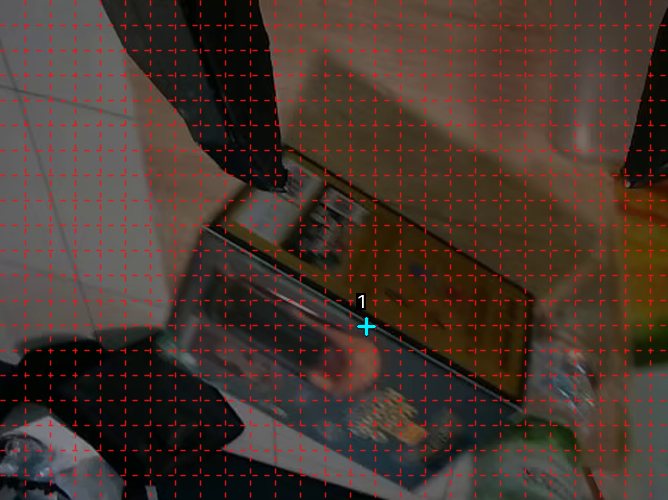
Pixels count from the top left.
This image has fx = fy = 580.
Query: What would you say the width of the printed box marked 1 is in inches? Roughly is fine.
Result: Roughly 5 in
